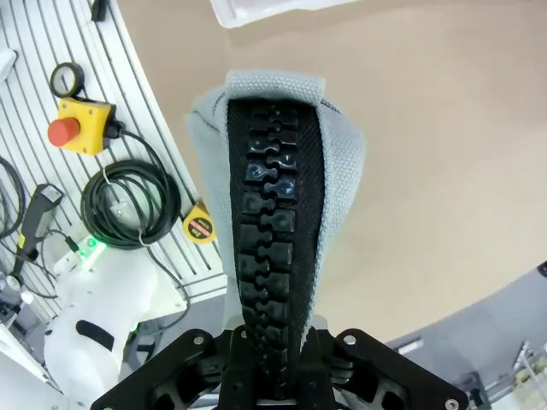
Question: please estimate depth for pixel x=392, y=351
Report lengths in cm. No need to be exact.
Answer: Its depth is about 9 cm.

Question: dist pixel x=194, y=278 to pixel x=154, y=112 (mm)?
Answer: About 300 mm.

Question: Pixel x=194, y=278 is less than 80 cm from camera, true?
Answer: yep

